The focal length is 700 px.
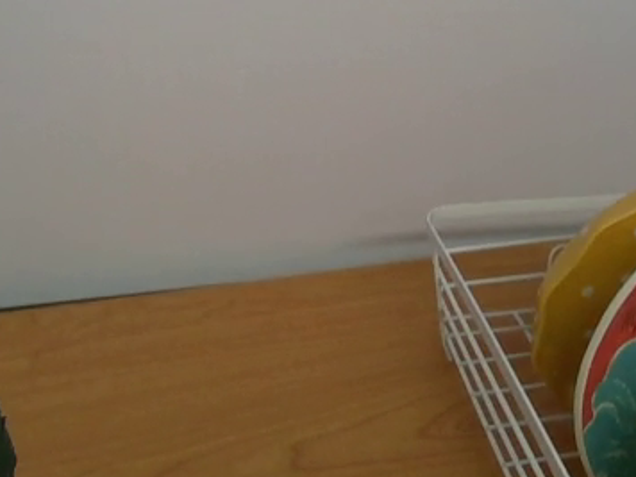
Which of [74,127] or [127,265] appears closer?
[74,127]

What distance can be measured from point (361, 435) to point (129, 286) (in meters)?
0.27

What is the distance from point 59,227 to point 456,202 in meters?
0.35

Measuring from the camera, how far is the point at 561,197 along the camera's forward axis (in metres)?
0.67

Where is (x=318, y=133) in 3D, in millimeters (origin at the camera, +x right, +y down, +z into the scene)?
(1, -89, 586)

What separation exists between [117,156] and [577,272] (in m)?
0.36

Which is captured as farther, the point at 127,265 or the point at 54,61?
the point at 127,265

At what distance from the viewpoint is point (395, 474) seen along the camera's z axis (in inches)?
18.12

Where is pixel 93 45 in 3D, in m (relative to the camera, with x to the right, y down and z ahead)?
(-0.167, -0.144, 0.512)

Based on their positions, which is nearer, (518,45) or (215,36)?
(215,36)

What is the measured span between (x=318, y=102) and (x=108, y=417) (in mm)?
287

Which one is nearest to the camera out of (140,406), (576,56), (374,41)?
(140,406)

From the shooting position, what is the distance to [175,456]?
1.551 ft

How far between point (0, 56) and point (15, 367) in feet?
0.77

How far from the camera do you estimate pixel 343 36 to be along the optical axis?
54.3 cm

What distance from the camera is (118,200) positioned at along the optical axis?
1.924ft

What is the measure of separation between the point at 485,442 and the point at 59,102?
15.61 inches

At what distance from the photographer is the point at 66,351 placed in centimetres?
55.3

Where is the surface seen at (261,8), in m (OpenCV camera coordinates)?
(-0.043, -0.175, 0.518)

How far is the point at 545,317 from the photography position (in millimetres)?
416

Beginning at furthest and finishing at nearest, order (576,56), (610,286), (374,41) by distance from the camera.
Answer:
(576,56) → (374,41) → (610,286)

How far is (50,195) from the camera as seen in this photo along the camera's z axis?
573 mm

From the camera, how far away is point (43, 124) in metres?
0.54
